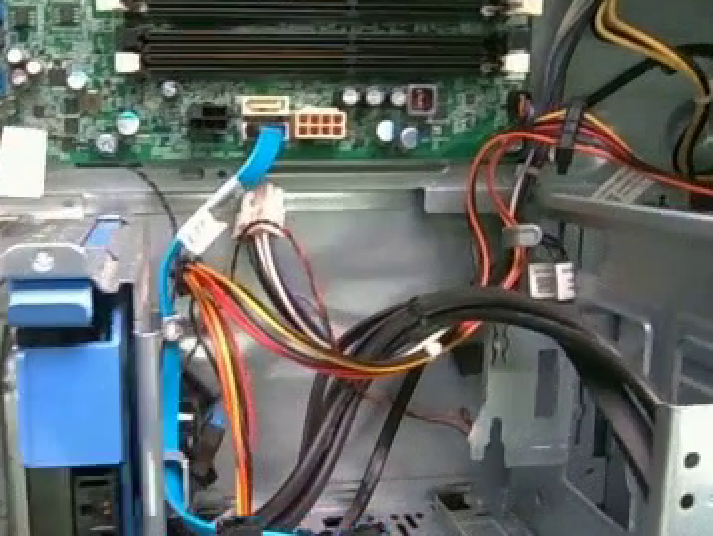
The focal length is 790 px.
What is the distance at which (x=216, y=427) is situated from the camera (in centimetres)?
30.9

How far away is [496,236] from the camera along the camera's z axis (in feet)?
1.092

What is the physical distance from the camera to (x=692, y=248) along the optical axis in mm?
232

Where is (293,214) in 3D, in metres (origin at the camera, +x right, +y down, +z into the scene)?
(-0.026, -0.022, 0.317)

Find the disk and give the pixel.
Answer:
(62,383)

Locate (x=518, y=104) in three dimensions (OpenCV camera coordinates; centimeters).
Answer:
(6.1, -6.2, 31.1)

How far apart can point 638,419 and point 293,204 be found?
0.149 meters

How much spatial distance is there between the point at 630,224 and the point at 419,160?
92 millimetres

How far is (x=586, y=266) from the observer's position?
289 mm

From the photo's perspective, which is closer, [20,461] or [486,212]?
[20,461]

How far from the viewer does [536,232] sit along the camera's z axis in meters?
0.294

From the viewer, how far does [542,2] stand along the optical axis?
1.066 feet

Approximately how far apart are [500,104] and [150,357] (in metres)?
0.199

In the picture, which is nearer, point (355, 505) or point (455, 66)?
point (455, 66)

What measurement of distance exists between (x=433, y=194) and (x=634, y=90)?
0.097 meters

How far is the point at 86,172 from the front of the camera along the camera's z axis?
11.47 inches

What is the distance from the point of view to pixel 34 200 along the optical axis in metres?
0.290

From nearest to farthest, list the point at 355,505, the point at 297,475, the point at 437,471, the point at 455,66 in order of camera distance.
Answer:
the point at 297,475, the point at 455,66, the point at 355,505, the point at 437,471
